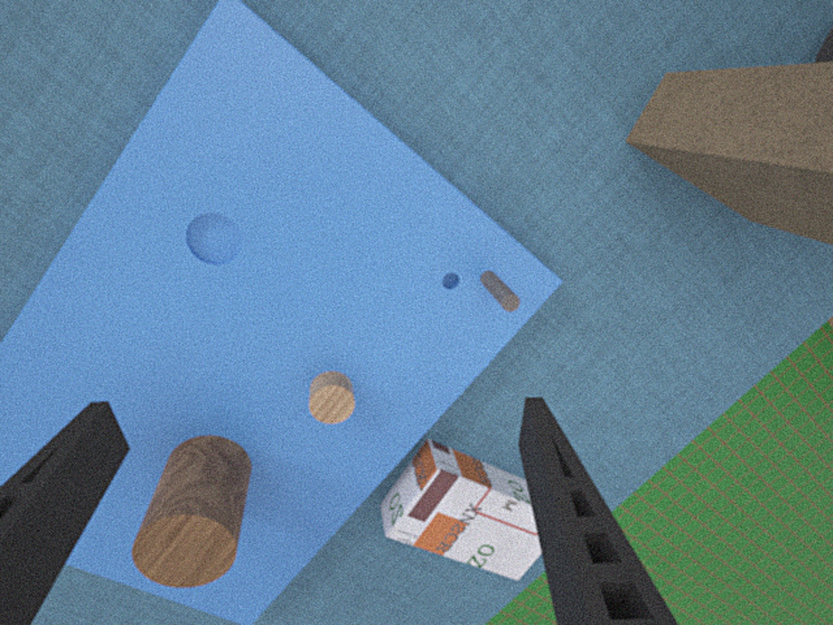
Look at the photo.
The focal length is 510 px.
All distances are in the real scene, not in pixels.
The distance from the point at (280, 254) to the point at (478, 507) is 5.5 in.
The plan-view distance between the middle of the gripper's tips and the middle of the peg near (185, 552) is 3.2 in.
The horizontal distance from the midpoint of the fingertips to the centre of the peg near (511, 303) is 2.6 in.
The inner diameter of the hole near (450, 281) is 0.3 in.
